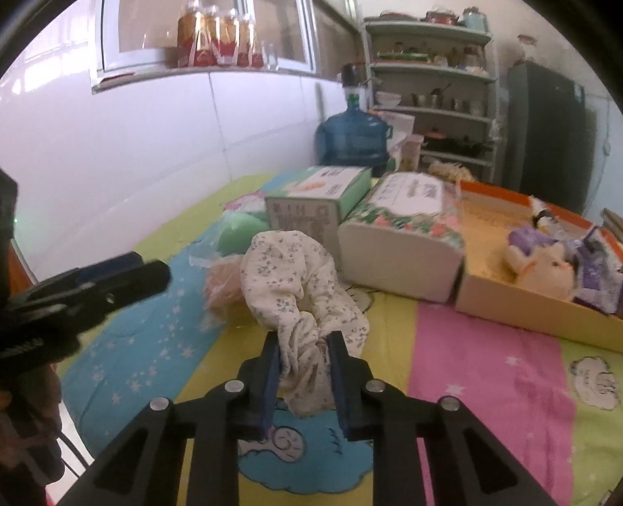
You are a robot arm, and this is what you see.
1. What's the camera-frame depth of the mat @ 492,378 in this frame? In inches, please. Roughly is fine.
4in.
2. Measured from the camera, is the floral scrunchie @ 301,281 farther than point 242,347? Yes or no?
No.
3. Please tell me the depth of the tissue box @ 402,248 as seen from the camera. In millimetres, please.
153mm.
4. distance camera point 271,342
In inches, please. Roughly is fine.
4in.
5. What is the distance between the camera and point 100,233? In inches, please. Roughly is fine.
11in.
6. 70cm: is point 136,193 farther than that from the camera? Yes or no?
No.
